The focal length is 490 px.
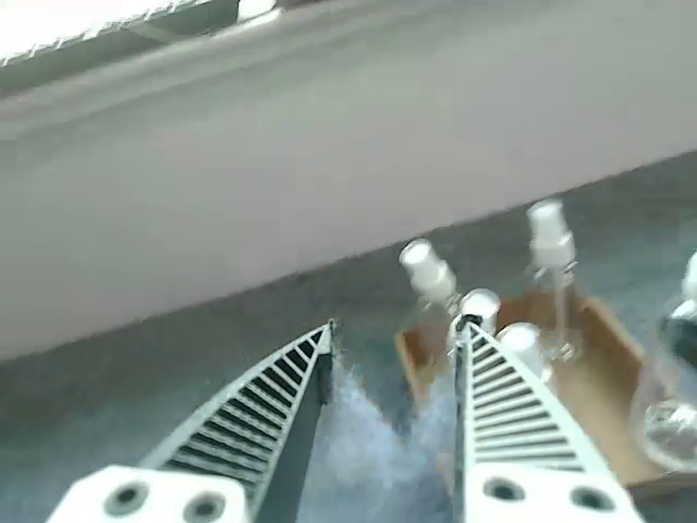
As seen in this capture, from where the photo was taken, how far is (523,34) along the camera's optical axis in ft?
1.417

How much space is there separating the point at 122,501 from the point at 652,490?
1.030 ft

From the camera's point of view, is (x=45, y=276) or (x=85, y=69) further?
(x=45, y=276)

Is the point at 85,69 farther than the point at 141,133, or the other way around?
the point at 141,133

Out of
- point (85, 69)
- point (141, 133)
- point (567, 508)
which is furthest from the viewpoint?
point (141, 133)

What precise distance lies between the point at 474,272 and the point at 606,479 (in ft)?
1.315

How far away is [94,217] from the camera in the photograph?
1.548ft

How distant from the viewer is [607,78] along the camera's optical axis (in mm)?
472

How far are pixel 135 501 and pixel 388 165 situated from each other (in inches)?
17.33

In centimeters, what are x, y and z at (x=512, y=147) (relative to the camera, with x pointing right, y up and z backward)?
(16.7, 11.5, -50.0)

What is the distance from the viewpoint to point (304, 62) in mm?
414

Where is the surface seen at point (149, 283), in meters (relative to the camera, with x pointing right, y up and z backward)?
(-0.214, -0.025, -0.532)

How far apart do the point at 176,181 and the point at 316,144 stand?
13.5cm

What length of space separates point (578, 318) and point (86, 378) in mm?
462

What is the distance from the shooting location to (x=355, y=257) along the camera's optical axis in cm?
52.9

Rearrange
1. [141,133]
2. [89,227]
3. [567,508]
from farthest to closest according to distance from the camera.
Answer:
1. [89,227]
2. [141,133]
3. [567,508]

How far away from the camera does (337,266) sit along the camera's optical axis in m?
0.525

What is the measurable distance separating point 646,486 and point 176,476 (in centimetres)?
29.8

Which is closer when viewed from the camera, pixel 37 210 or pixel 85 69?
pixel 85 69

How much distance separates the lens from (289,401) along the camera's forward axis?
0.346 ft

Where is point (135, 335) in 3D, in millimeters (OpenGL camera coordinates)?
(-226, -79, -525)

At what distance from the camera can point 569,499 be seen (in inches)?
2.85

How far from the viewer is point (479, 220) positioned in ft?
1.717
